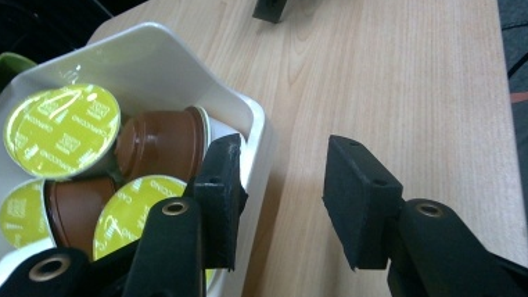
The coffee capsule @ <64, 129> less wide than 40 mm? Yes or no?
no
how far away is the coffee capsule @ <64, 129> from the camera in this shot
(Unit: mm)
149 mm
